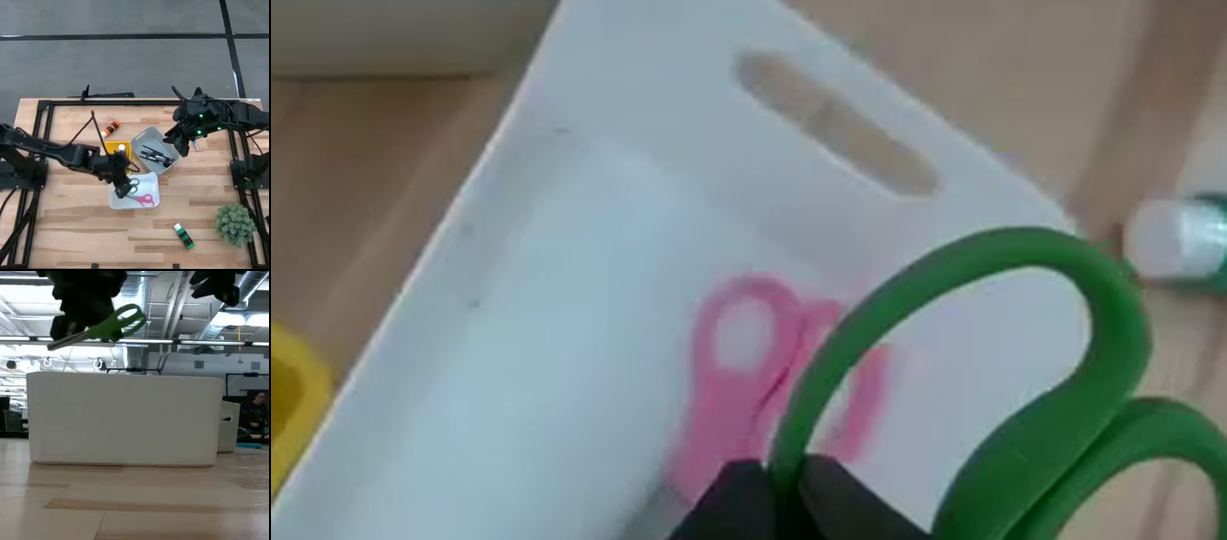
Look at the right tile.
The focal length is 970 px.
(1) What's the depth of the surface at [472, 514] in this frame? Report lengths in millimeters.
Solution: I'd estimate 229mm.
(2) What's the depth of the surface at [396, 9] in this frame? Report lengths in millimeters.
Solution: I'd estimate 209mm.
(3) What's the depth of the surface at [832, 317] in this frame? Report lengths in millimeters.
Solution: I'd estimate 280mm.
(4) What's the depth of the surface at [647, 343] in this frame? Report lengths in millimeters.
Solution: I'd estimate 258mm.
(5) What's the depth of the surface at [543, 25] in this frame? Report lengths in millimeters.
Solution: I'd estimate 229mm.
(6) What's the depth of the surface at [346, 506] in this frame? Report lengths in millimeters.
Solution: I'd estimate 217mm.
